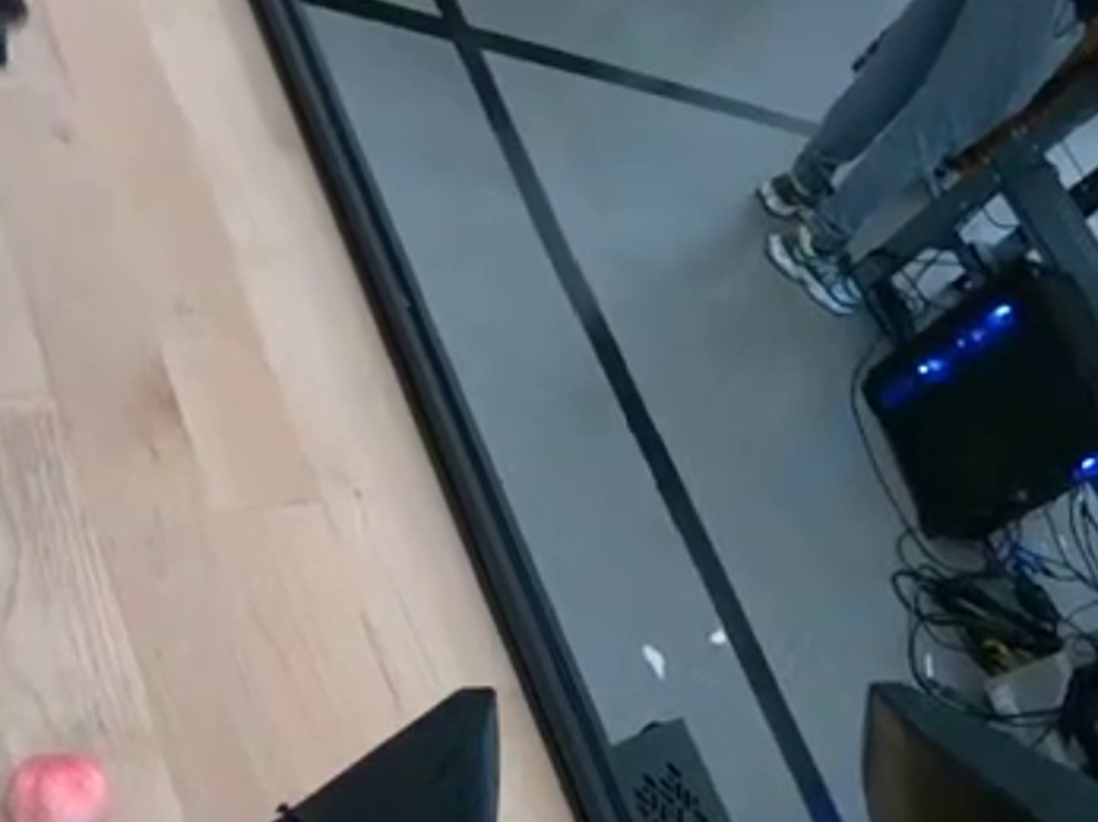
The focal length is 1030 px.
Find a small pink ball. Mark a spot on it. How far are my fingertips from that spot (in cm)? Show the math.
Where the fingertips would meet: pixel (675, 727), depth ≈ 10.9 cm
Small pink ball: pixel (58, 795), depth ≈ 31.4 cm
Forward = object depth - fingertip depth = 31.4 - 10.9 = 20.5 cm
Right of the fingertips ≈ -17.0 cm
Down from the fingertips ≈ 5.6 cm
Total distance = √(forward² + right² + down²) = √(20.5² + (-17.0)² + 5.6²) = 27.2 cm
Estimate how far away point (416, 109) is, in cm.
203.7
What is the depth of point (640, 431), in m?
1.973
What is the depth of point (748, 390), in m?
2.257
